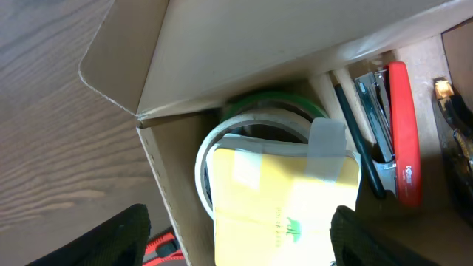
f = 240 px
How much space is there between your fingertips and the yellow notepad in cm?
Approx. 2.9 cm
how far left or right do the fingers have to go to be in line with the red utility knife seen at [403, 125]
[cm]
Right by 10.8 cm
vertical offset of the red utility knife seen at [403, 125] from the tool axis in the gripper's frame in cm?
Up by 0.9 cm
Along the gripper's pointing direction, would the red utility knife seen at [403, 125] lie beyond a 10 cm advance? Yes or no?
No
